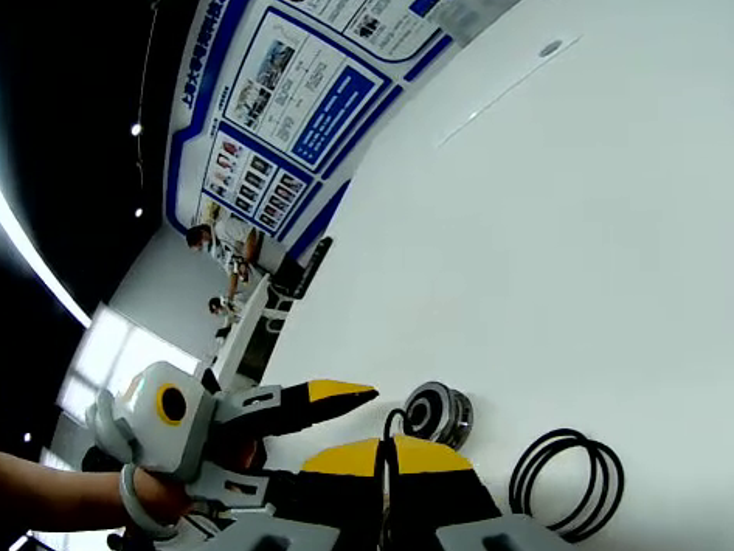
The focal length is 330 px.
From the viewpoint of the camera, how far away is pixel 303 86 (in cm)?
217.0

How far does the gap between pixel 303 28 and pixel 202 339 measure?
12.967 feet

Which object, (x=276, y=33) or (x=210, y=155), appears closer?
(x=276, y=33)

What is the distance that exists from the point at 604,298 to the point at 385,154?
2.385 feet

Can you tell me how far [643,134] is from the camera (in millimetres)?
136

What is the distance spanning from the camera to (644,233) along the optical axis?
117 mm

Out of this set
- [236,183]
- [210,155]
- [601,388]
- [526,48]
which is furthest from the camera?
[236,183]

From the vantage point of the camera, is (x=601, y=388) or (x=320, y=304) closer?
(x=601, y=388)

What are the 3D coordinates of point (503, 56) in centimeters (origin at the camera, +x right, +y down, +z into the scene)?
(23.1, -38.6, 44.7)

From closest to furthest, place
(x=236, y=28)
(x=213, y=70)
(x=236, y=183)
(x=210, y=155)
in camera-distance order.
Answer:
(x=236, y=28), (x=213, y=70), (x=210, y=155), (x=236, y=183)

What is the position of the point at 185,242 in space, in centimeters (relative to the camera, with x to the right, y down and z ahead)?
(-274.0, -50.0, 441.5)

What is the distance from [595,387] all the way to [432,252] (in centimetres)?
21.1

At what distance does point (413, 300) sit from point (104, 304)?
16.782ft

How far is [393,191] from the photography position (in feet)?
1.764

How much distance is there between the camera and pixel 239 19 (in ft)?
5.718

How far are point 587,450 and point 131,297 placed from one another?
5142mm

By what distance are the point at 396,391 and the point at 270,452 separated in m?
0.264

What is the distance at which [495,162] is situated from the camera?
286 millimetres

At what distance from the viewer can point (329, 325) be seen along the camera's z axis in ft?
1.468

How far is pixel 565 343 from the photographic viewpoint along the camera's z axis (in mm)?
134

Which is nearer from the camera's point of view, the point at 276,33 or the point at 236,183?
the point at 276,33

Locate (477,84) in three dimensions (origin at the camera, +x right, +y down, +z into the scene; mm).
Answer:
(185, -332, 477)

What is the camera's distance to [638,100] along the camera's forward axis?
14.6 centimetres
